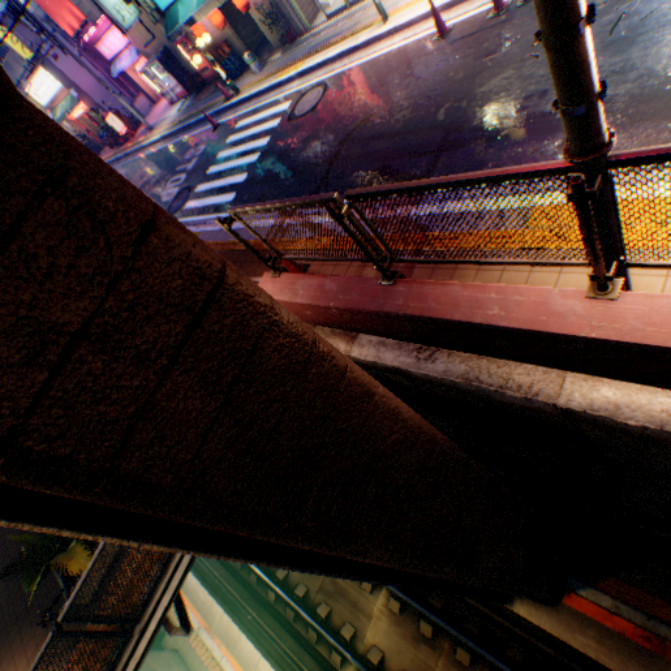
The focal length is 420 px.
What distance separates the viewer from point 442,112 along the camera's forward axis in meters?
8.50

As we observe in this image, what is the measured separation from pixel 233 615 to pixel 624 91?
15609 mm

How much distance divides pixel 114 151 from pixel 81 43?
6023 mm

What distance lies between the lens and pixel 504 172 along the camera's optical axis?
322 centimetres

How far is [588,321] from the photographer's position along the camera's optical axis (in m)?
3.58

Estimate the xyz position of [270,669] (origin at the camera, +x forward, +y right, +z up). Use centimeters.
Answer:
(1092, -177, -902)

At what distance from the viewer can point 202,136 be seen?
18013 millimetres

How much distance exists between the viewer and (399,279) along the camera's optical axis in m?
5.13

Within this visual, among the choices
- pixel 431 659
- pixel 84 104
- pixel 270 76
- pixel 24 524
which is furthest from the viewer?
pixel 84 104

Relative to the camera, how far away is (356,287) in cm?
552

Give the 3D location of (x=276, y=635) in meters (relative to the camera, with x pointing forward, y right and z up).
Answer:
(12.16, -1.77, -9.00)

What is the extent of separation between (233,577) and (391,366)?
12.9 m

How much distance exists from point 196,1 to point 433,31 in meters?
9.74

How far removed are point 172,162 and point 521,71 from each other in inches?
621

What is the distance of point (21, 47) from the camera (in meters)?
22.8

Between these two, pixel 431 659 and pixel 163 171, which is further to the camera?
pixel 163 171

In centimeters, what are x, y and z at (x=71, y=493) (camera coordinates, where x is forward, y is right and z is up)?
(186, -121, -72)

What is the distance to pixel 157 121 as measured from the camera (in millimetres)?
24423

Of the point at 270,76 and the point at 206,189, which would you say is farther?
the point at 270,76

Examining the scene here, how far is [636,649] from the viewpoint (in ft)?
24.1

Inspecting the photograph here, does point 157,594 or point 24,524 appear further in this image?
point 157,594

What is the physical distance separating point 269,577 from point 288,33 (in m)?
19.0

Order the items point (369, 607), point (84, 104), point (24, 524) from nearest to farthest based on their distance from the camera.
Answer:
point (24, 524) → point (369, 607) → point (84, 104)
